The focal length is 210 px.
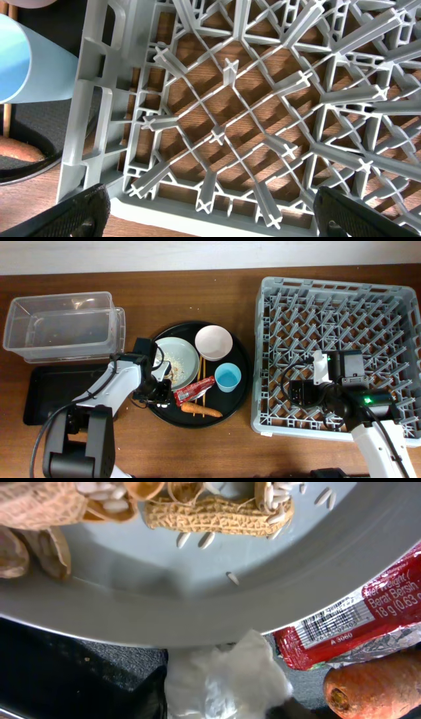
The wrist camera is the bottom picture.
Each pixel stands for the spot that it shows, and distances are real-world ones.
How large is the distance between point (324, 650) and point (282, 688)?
0.052m

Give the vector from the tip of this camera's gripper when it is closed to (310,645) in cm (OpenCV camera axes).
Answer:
(5.0, -1.2, 1.0)

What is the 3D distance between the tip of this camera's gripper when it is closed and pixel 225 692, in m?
0.029

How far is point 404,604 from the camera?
0.307ft

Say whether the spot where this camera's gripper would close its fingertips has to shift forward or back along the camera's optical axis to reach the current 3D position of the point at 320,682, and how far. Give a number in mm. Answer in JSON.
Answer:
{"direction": "forward", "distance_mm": 38}

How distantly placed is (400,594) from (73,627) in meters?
0.130

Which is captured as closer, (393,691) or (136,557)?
(136,557)

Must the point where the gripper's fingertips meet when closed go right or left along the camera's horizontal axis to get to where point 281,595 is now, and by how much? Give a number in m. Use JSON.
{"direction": "right", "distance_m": 0.028}

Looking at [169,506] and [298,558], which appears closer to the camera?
[169,506]

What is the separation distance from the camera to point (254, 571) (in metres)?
0.086

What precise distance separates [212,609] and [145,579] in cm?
2.7

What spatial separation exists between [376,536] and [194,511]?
6.6 cm

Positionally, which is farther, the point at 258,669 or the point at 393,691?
the point at 393,691

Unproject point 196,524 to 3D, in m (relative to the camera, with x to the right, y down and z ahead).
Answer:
(-0.005, -0.025, 0.069)

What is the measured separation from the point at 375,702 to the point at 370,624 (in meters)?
0.034

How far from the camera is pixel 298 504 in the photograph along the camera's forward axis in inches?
2.99

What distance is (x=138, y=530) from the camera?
0.222 feet

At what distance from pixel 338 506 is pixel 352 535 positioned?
1.2 centimetres

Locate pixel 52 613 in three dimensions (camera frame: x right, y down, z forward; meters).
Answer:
(-0.045, 0.004, 0.061)

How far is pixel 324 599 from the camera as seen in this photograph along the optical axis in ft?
0.251

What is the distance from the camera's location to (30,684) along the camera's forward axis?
0.256ft

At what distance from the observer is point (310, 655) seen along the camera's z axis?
107 mm

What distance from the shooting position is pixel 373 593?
0.098 m

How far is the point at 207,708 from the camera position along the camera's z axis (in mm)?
68

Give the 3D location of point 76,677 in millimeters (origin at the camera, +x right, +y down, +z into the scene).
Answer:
(-57, 32, 90)
